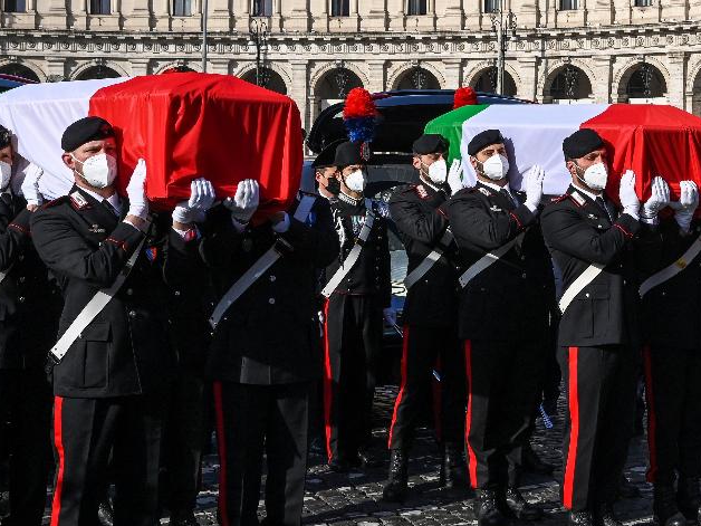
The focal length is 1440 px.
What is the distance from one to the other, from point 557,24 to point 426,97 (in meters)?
45.5

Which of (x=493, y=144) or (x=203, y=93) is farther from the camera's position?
(x=493, y=144)

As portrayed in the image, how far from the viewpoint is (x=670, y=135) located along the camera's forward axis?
21.9 feet

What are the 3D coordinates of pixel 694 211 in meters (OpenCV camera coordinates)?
(1.65, -0.25, 6.89)

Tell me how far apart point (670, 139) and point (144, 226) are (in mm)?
2662

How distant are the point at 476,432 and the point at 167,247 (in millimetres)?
2130

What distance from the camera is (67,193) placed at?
5645mm

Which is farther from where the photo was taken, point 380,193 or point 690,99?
point 690,99

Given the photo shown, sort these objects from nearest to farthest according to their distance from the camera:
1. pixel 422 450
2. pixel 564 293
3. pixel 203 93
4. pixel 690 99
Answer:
1. pixel 203 93
2. pixel 564 293
3. pixel 422 450
4. pixel 690 99

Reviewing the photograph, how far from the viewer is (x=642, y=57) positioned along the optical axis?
5317cm

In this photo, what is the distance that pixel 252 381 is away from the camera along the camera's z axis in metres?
5.79

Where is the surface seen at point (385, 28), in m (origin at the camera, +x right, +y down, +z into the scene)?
(1.38, -9.20, 56.71)

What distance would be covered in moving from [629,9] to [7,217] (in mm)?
49493

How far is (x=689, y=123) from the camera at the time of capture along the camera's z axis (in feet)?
22.5

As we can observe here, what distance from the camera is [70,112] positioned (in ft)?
20.5

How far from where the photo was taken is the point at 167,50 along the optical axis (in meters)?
57.1

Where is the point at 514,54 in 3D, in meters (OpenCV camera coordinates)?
(6.20, -7.91, 54.66)

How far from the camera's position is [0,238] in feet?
18.9

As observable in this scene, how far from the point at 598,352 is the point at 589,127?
3.51 ft

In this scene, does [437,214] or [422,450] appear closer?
[437,214]

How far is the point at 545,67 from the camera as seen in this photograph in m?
54.4

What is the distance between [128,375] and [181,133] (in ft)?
3.07

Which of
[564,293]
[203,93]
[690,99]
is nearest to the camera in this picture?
[203,93]
